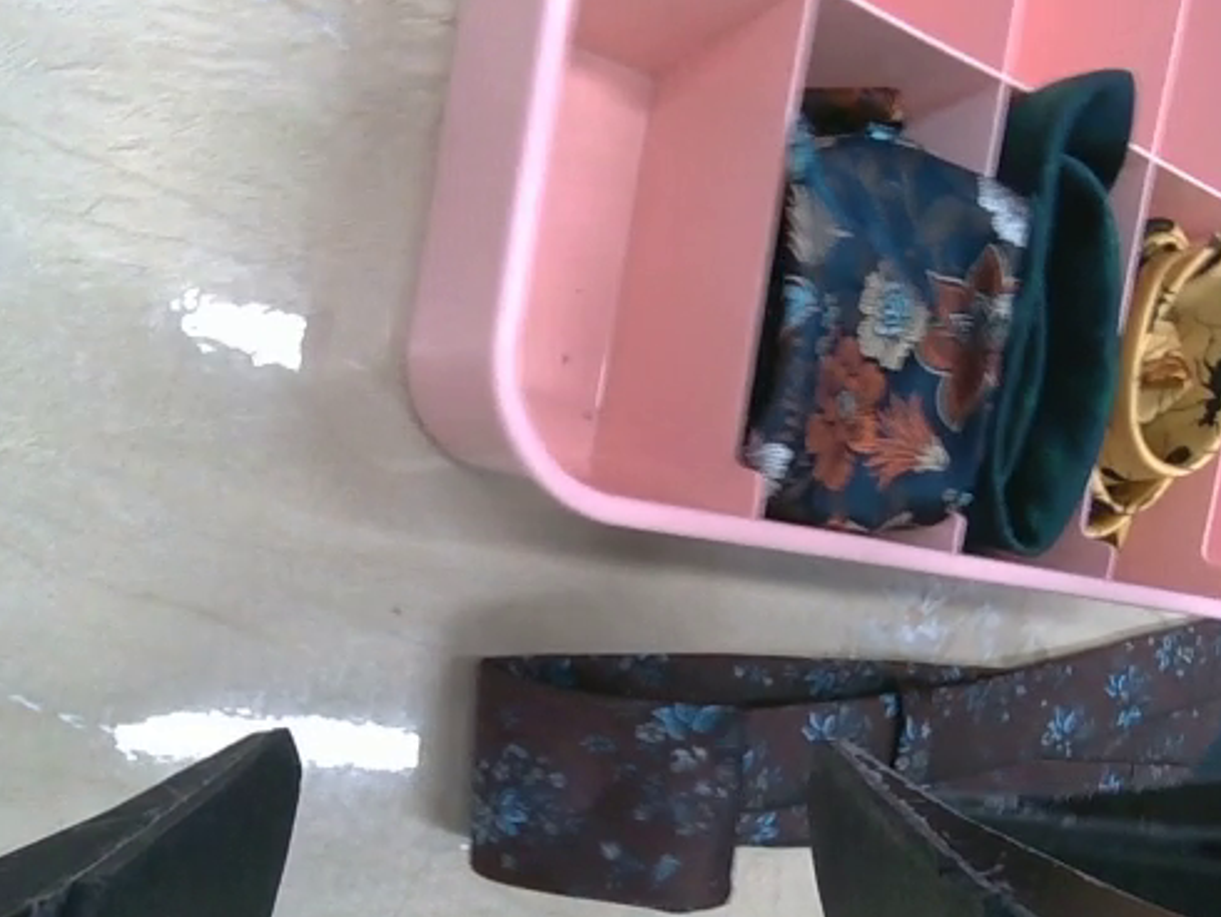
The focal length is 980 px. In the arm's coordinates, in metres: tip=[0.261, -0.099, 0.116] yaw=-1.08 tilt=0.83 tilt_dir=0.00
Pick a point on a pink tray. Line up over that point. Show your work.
Pink tray: pixel (589, 312)
Going straight down, the gripper lands at: (361, 636)
Error right in the image ≈ 0.060 m
Error up in the image ≈ 0.083 m
Image right, in the arm's axes = (cos(yaw), sin(yaw)) = (cos(-1.08), sin(-1.08)) = (0.471, -0.882)
Image up, in the arm's axes = (-sin(yaw), cos(yaw)) = (0.882, 0.471)
Move = error right × image right + error up × image up = 0.060 × (0.471, -0.882) + 0.083 × (0.882, 0.471) = (0.101, -0.014) m
New position = tip + move = (0.261, -0.099) + (0.101, -0.014) = (0.362, -0.113) m
Length of the move = √(0.101² + (-0.014)²) = 0.102 m
Lined up to begin with (within 0.02 m)? 0.102 ≥ 0.02, so no
